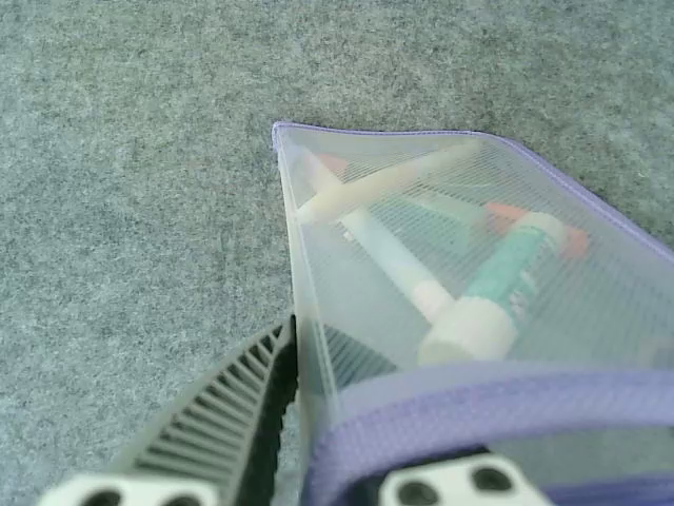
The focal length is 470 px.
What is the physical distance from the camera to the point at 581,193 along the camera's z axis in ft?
0.85

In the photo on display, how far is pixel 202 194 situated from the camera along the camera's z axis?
0.885 ft

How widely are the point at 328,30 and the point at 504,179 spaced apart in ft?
0.44

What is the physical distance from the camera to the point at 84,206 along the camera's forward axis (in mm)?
272

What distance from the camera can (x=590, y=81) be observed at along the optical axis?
0.879 feet

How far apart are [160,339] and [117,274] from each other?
44mm

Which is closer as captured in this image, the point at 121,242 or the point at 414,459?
the point at 414,459

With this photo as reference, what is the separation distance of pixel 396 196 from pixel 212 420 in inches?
7.07

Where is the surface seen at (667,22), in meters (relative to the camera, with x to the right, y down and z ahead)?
(0.190, -0.132, 0.270)

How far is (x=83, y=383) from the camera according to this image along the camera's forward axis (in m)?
0.26

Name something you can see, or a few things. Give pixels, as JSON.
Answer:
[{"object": "white pen", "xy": [390, 265]}, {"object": "teal-and-white glue stick", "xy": [506, 278]}]

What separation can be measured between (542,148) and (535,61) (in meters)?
0.05

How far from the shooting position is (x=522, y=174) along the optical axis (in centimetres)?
25.9

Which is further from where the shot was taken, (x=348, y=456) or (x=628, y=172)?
(x=628, y=172)

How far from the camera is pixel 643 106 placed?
26.5cm

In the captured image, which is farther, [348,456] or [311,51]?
[311,51]

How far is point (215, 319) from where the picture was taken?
0.26m

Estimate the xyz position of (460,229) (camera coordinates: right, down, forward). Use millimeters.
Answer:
(61, -12, 232)
